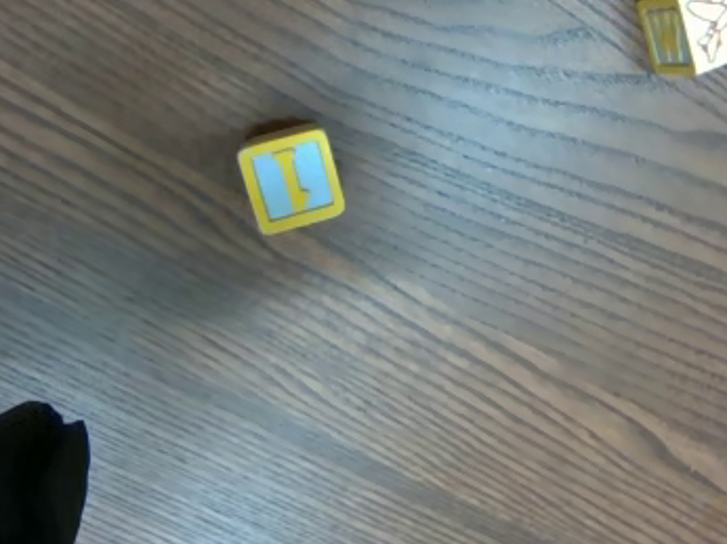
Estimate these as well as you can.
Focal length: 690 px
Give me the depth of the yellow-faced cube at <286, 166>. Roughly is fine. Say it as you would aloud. two hundred twenty-four millimetres
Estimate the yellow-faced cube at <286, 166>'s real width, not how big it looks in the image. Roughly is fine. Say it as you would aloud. twenty-nine millimetres
